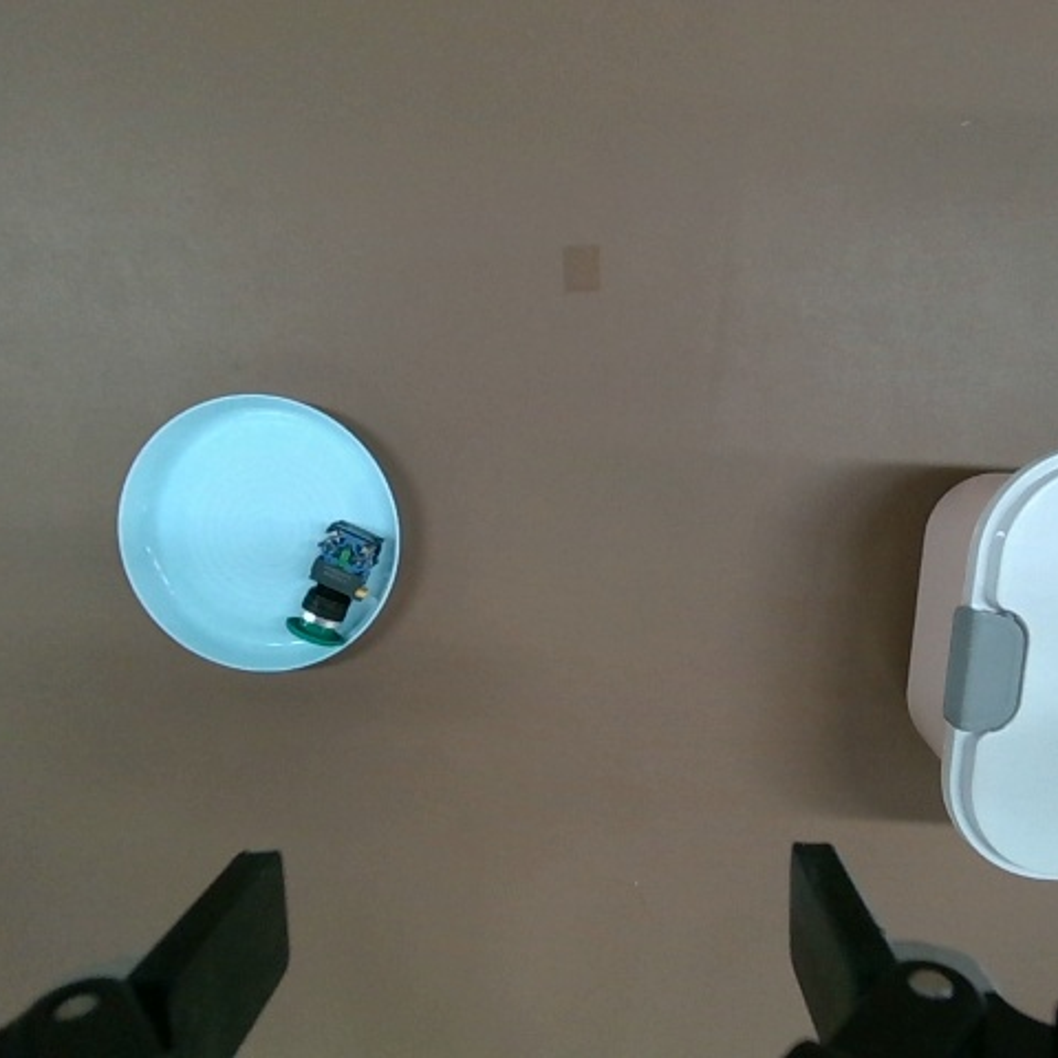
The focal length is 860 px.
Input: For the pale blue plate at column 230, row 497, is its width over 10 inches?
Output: No.
